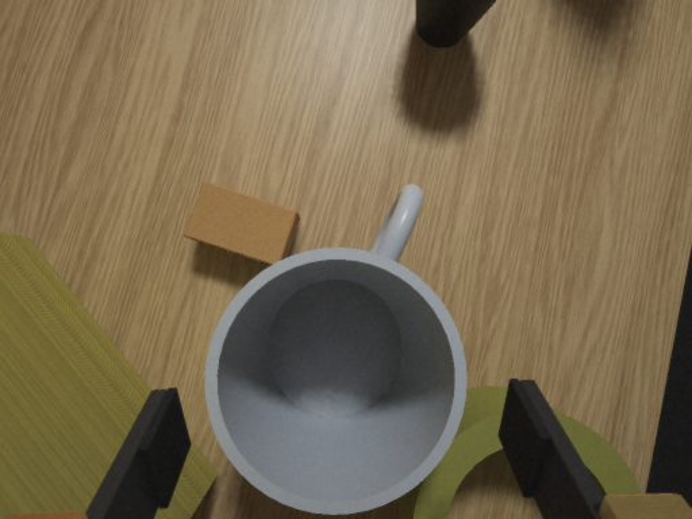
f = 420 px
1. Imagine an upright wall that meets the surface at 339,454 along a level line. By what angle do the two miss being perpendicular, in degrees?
87°
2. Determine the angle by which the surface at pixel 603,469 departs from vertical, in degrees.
89°
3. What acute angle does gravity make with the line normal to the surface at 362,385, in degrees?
0°
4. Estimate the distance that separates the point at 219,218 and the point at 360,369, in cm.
11 cm
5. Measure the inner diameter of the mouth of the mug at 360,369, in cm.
8 cm
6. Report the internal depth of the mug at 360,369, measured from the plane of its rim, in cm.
8 cm
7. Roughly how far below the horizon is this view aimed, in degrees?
85°
